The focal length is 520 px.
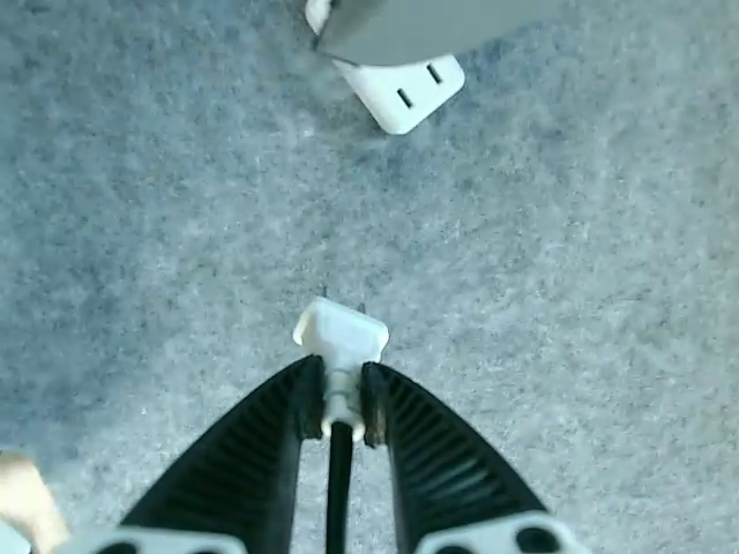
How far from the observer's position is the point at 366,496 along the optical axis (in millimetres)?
260

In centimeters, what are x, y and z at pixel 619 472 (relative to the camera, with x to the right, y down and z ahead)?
(15.3, 12.0, 31.6)

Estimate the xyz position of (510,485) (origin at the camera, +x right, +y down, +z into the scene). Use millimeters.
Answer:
(24, 35, 87)

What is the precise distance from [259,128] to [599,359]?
0.213m

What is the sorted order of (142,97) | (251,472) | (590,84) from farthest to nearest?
(590,84) → (142,97) → (251,472)

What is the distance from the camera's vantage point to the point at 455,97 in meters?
0.213

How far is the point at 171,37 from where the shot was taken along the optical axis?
0.176 meters

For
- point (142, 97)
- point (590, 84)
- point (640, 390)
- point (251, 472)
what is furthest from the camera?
point (640, 390)

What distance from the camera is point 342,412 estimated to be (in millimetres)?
119

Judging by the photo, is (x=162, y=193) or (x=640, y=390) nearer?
(x=162, y=193)

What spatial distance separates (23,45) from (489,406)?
0.802 feet

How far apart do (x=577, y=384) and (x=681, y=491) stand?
137mm

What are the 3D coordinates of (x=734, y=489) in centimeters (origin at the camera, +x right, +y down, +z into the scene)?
(25.7, 15.1, 36.2)

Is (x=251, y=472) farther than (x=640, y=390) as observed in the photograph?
No

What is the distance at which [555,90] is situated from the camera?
8.93 inches

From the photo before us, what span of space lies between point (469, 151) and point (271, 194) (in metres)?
0.085

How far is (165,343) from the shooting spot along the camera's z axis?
0.206 m

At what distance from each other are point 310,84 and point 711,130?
20.6 centimetres

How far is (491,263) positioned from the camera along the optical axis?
0.798 feet

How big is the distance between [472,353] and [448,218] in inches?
2.77

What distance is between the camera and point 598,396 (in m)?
0.292

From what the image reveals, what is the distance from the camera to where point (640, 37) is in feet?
0.765

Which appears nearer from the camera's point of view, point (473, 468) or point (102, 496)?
point (473, 468)
